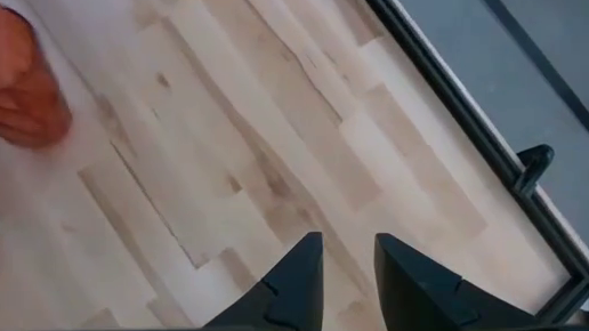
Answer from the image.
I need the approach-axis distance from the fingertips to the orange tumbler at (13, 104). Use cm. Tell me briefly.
About 20.6 cm.
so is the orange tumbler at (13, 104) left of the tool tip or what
yes
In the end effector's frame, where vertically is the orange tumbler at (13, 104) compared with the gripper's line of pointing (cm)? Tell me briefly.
1.3 cm up.
